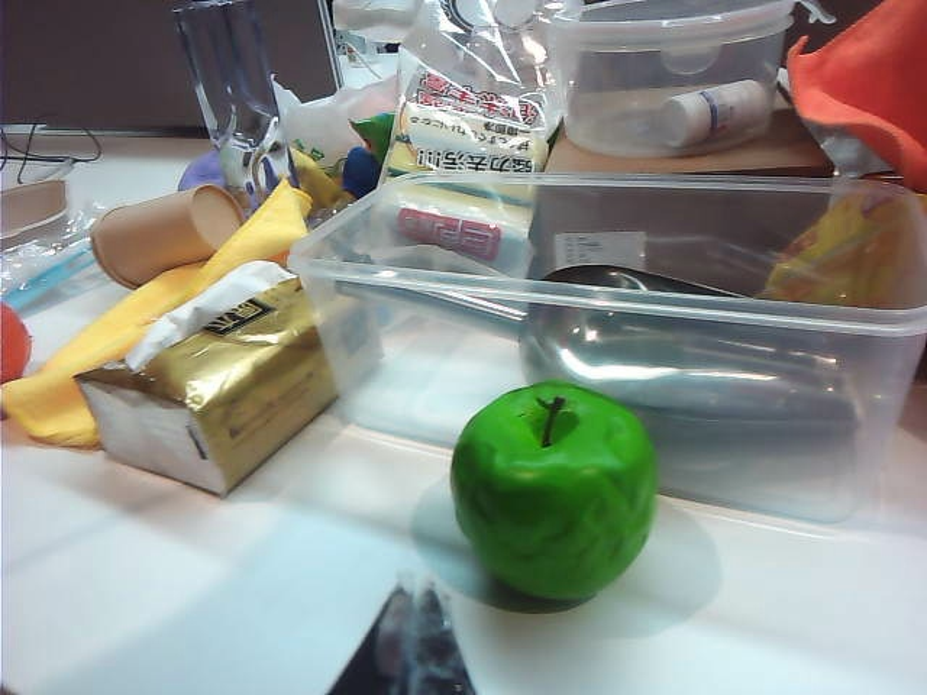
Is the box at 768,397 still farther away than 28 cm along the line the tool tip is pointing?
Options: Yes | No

No

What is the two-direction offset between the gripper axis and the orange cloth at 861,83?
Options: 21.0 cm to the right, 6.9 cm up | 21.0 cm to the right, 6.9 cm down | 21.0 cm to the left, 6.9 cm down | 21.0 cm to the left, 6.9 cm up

21.0 cm to the right, 6.9 cm up

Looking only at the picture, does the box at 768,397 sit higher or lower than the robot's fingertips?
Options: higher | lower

higher

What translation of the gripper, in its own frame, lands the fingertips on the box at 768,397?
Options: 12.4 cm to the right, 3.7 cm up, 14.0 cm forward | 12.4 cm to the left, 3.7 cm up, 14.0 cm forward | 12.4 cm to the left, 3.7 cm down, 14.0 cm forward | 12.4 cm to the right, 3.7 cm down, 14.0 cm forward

12.4 cm to the right, 3.7 cm down, 14.0 cm forward

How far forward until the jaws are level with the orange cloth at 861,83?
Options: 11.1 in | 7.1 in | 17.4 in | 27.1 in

11.1 in

